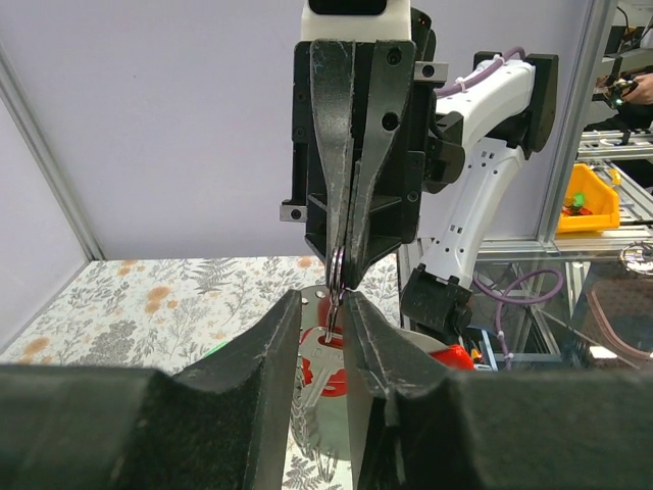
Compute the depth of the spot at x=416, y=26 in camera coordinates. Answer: approx. 10.1 inches
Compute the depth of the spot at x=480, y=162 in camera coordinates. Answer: approx. 20.1 inches
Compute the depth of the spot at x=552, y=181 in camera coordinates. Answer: approx. 29.2 inches
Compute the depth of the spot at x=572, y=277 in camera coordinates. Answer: approx. 28.5 inches
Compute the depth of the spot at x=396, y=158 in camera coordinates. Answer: approx. 7.8 inches
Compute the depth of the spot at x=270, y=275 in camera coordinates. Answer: approx. 31.9 inches
